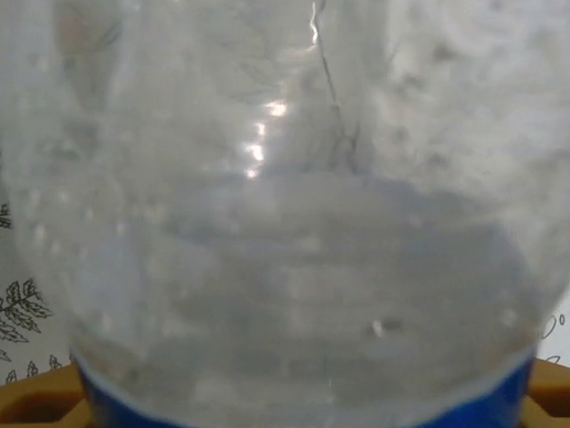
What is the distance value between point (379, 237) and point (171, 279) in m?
0.042

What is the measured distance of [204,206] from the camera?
3.41 inches

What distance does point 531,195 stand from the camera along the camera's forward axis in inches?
3.62

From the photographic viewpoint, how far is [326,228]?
3.39 inches

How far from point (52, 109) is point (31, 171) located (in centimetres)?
1.3

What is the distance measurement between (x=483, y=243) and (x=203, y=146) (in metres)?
0.061

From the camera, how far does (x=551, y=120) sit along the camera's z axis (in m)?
0.087

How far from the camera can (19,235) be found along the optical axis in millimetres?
90

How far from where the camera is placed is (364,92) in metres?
0.084

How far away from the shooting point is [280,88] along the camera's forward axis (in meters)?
0.084

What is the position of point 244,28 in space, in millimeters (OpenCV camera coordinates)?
(-8, -34, 79)

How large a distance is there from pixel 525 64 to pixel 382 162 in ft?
0.110

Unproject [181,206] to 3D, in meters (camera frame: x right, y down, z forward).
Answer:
(-0.021, -0.001, 0.087)

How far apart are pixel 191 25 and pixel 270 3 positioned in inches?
0.60

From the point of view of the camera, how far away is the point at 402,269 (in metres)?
0.086

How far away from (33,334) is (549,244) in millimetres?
117

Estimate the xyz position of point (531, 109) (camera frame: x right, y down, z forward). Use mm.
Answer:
(50, -21, 86)

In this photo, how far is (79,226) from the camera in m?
0.091
